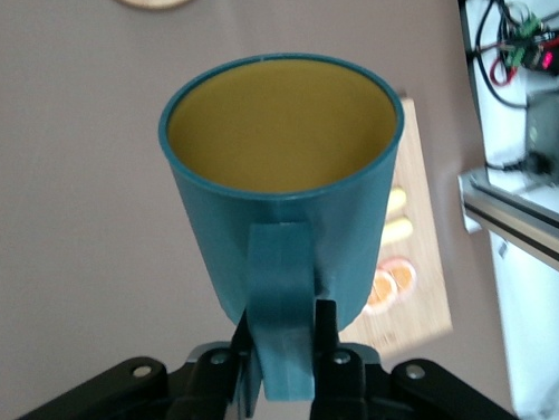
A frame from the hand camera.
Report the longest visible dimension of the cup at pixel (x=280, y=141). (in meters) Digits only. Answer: 0.116
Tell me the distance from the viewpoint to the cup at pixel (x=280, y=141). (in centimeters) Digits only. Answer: 19.4
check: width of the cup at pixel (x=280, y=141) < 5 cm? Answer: No
